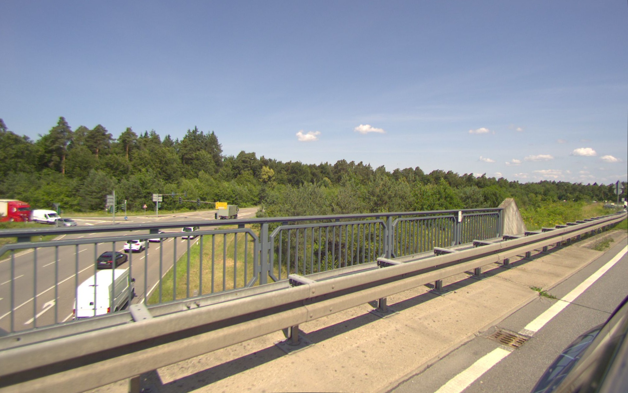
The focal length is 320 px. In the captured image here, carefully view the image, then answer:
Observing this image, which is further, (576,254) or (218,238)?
(218,238)

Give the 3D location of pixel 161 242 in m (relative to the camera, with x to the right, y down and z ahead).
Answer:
(-21.86, 7.07, 47.72)

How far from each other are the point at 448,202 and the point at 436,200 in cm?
1202

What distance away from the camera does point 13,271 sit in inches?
1181

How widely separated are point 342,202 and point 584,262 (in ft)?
95.4

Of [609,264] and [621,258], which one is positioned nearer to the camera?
[609,264]

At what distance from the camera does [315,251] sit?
41142 millimetres

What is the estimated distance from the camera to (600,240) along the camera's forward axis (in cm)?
1022

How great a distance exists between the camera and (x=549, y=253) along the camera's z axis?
7.81 m

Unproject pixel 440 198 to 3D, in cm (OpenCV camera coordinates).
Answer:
(2158, 91, 5382)

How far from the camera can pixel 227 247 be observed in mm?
49630

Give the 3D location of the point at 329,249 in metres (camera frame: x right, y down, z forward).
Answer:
(2.37, 6.59, 39.28)

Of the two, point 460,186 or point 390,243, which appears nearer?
point 390,243

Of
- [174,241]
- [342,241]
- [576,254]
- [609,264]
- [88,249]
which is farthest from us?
[174,241]

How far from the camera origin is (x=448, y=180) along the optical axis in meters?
56.4

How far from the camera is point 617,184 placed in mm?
30972

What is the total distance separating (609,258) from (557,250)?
102cm

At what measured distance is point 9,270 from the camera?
30118 mm

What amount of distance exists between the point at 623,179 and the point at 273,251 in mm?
37761

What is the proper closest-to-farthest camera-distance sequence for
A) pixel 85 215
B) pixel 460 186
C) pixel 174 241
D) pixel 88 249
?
pixel 88 249 → pixel 174 241 → pixel 460 186 → pixel 85 215

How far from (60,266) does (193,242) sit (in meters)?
18.6

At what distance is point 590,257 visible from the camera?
758 centimetres

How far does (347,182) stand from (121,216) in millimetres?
63206
